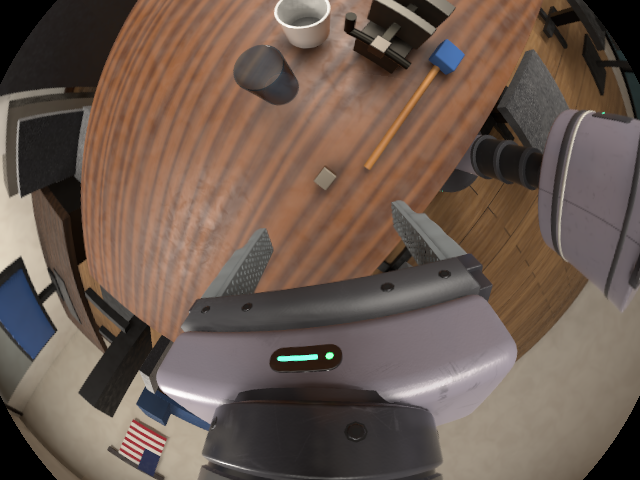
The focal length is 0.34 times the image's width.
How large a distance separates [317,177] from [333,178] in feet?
0.096

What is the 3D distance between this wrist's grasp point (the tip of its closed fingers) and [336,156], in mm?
264

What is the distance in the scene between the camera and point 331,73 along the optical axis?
32.4 centimetres

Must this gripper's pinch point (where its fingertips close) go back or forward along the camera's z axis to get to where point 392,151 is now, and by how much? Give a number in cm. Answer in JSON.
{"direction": "forward", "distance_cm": 20.2}

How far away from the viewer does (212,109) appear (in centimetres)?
35.8

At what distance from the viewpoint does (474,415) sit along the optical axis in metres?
2.216

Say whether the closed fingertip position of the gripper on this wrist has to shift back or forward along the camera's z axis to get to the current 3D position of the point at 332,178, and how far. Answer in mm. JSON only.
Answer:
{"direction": "forward", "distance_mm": 195}

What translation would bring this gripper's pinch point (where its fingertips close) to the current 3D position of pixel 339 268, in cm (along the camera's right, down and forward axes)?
(3.9, 8.0, 32.7)

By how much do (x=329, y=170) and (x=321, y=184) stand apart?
30 millimetres

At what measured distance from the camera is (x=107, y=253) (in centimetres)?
55.5

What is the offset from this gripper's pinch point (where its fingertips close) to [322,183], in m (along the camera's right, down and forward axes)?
(-0.004, -0.093, 0.201)

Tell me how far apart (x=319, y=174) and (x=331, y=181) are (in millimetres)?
25

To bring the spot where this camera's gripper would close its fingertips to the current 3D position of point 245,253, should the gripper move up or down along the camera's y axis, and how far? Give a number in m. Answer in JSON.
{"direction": "down", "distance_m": 0.021}

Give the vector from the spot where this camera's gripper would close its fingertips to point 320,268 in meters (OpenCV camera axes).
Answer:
(-0.007, 0.080, 0.330)

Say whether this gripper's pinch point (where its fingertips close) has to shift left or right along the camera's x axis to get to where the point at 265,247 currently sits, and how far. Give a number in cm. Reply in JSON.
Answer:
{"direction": "left", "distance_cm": 5.5}

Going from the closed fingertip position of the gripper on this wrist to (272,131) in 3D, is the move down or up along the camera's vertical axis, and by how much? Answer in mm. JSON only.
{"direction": "up", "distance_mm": 204}

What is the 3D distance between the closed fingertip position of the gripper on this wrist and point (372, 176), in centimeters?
27.4

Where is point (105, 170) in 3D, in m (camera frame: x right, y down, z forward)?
(-0.683, -0.221, 0.411)

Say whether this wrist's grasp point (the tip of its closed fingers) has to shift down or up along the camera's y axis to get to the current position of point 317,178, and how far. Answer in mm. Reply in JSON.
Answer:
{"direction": "up", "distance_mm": 101}

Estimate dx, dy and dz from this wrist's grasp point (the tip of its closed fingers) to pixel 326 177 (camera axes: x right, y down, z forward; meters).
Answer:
(0.003, -0.103, 0.195)
